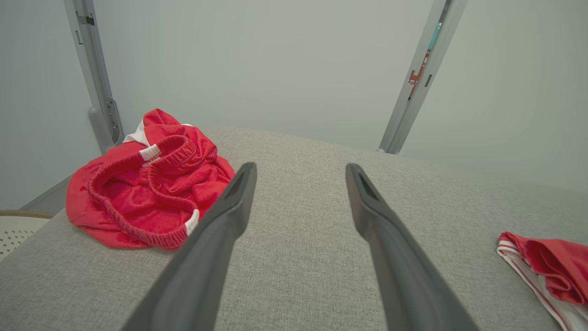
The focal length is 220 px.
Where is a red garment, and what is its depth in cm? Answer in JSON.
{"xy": [144, 192], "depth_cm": 24.9}
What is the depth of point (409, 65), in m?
0.633
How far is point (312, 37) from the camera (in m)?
0.627
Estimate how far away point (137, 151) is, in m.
0.258
